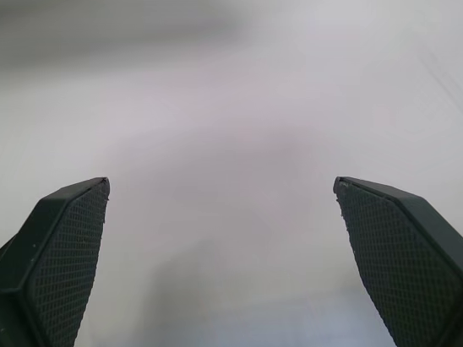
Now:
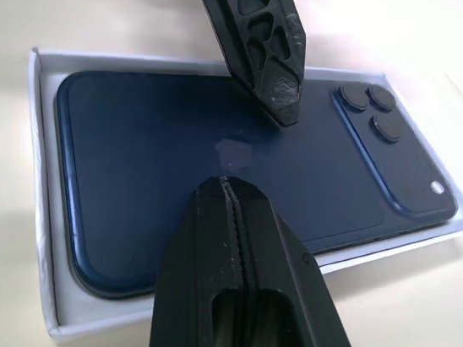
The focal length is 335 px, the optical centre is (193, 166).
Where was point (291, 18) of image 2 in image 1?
moved
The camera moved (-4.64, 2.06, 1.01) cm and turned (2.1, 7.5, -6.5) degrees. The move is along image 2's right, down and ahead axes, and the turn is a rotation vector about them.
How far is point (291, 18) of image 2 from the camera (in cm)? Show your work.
Match in image 1: it moved, so can't triangulate
Depth by eye ≈ 11.1 cm
